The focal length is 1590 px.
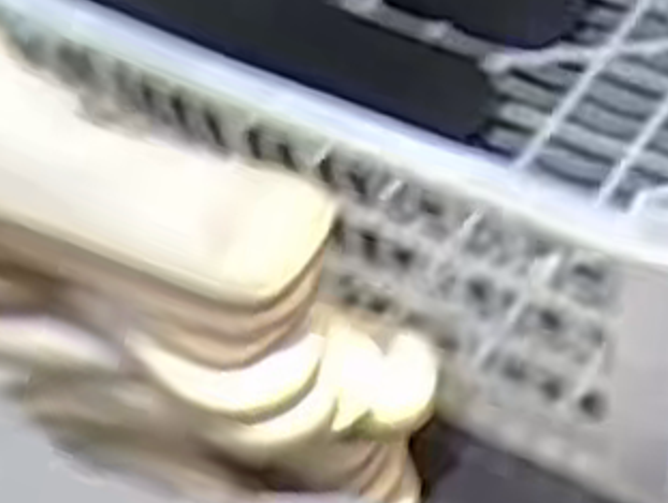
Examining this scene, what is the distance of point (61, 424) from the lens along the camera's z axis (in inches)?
23.30

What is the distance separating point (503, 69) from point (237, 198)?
240 mm

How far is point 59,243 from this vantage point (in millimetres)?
519

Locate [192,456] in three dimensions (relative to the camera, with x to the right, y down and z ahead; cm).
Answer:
(-5.0, 7.3, 58.8)

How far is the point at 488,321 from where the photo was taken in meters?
0.590

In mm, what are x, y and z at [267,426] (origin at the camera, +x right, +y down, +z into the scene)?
(-21, 55, 518)

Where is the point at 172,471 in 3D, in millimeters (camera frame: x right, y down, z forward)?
(-58, 80, 596)

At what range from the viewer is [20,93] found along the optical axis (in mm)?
554

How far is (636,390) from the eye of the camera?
0.549m

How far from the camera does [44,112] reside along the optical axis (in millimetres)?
546

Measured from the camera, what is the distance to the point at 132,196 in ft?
1.693

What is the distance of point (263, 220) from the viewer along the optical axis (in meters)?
0.523

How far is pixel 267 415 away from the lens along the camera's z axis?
516 mm
